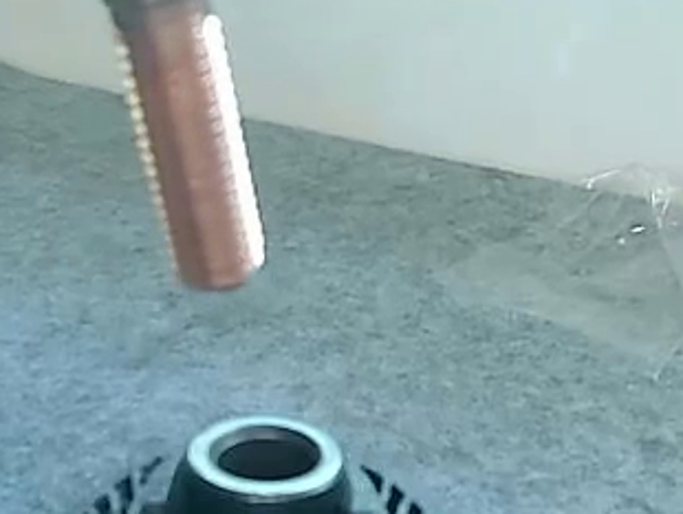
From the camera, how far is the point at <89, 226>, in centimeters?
The camera is 48.7 cm from the point at <89, 226>.
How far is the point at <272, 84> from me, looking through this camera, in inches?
23.5 in, roughly.
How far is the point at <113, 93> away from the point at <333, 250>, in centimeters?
Best guess: 27.2 cm.
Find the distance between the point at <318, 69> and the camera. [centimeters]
57.2 cm or so.
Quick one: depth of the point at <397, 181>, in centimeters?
Depth: 51.3 cm.
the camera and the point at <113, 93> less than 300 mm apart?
No.
